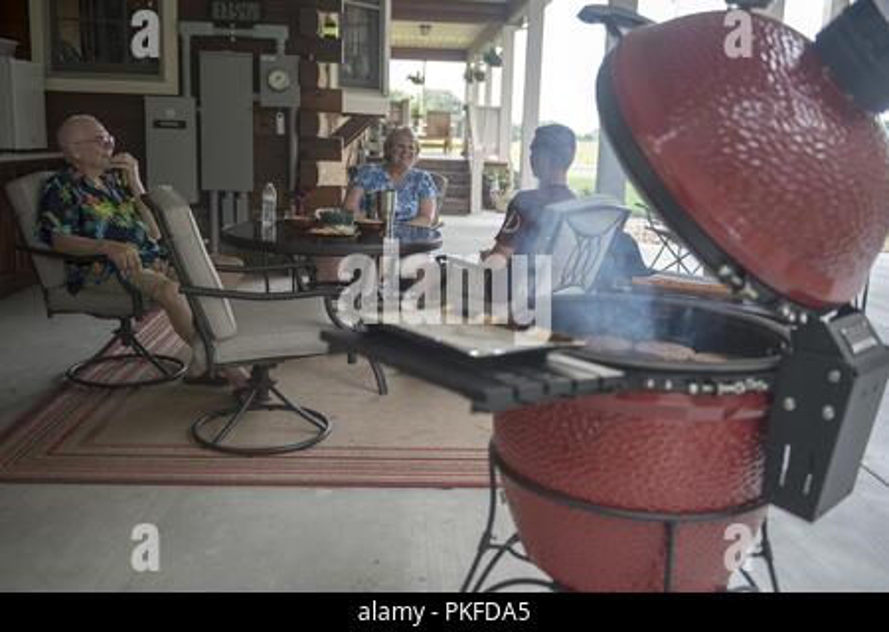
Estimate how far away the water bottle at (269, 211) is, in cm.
392.0
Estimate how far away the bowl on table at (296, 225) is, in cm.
382.7
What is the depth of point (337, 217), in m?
3.746
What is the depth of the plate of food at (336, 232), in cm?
357.7
